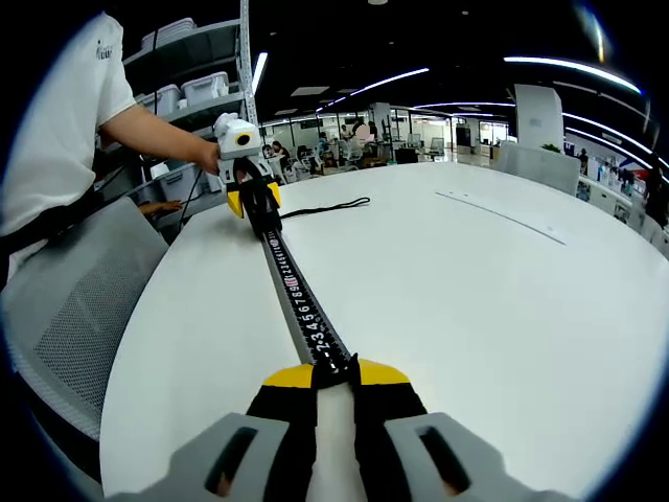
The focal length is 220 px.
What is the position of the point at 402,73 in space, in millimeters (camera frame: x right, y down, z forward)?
(1411, -4030, 3431)

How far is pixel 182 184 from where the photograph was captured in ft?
3.51

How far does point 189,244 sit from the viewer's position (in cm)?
36.7

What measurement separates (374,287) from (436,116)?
686.3cm

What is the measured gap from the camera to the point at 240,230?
381 millimetres

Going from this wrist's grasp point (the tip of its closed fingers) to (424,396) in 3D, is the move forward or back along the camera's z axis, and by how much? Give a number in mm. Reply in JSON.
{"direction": "back", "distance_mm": 23}

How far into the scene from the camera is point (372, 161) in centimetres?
419.6

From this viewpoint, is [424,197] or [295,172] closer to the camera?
[424,197]

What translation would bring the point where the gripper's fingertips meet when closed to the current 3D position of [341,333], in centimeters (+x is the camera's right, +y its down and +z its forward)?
(-0.2, -0.7, 3.0)

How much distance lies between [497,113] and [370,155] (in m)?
4.25

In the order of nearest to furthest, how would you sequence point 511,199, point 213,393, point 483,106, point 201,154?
point 213,393 → point 201,154 → point 511,199 → point 483,106

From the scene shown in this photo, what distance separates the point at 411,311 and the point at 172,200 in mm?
1505

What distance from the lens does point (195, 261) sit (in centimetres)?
29.0

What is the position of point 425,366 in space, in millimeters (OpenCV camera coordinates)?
(55, 69, 120)

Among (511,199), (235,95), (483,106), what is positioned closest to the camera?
(511,199)

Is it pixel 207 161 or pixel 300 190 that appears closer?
pixel 207 161

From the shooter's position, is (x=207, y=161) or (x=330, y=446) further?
(x=207, y=161)

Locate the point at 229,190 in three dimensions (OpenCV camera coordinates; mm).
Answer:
(-182, -112, 326)

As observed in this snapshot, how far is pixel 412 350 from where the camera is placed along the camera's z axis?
0.13 m

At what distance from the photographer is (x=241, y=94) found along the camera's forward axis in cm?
81.8

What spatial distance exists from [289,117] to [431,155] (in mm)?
3864

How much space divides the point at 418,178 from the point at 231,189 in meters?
0.51

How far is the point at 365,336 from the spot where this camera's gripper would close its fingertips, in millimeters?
30

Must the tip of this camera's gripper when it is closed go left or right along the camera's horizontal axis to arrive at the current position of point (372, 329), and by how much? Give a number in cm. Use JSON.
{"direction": "right", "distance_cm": 2.1}

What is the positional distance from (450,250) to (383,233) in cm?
9.4

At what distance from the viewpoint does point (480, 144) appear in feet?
15.30

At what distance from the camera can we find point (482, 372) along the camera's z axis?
0.10 metres
